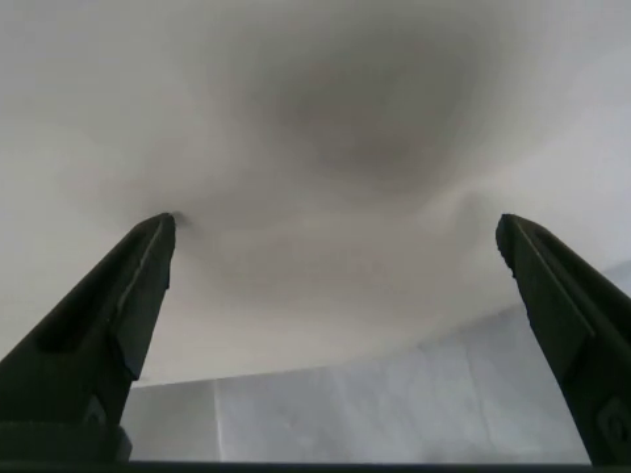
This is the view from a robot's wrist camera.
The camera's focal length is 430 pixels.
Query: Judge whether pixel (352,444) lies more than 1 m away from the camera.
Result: no
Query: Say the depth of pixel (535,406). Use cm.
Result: 60.5 cm
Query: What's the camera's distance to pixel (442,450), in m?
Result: 0.671 m
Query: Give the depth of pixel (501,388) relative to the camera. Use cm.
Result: 63.7 cm
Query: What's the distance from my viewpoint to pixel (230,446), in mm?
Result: 869 mm
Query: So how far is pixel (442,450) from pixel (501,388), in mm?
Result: 138 mm
